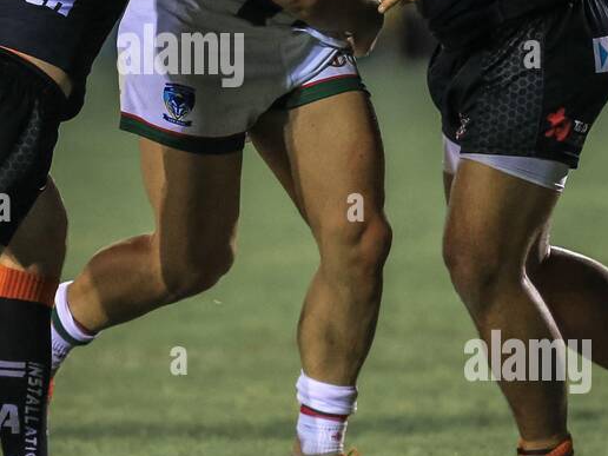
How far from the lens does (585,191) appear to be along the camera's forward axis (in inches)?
508

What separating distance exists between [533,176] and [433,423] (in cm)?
158

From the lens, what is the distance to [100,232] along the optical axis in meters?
11.4

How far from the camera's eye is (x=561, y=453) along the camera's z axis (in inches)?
257

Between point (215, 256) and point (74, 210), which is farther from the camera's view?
point (74, 210)

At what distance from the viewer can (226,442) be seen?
24.8 feet

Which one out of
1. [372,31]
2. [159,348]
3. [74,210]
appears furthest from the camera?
[74,210]

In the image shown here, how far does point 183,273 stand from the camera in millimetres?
7076

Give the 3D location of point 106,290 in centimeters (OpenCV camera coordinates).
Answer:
(-56, 18, 720)

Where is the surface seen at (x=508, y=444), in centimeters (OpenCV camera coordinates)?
(60, 64, 754)

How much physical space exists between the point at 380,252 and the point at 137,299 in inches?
33.2

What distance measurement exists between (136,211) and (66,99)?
596 centimetres

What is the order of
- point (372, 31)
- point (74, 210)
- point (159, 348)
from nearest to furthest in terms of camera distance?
point (372, 31), point (159, 348), point (74, 210)

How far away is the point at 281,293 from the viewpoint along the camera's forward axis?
10.2 metres

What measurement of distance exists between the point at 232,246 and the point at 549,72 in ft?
3.65

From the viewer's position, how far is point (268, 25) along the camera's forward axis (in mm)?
6794

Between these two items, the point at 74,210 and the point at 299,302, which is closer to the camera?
the point at 299,302

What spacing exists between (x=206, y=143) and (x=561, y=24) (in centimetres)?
103

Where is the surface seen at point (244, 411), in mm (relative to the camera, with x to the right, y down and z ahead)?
(-189, 581, 8044)

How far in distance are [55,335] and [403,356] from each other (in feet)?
6.44

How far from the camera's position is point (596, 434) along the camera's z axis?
7738mm

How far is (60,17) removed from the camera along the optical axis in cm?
608

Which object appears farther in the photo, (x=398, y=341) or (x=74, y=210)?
(x=74, y=210)
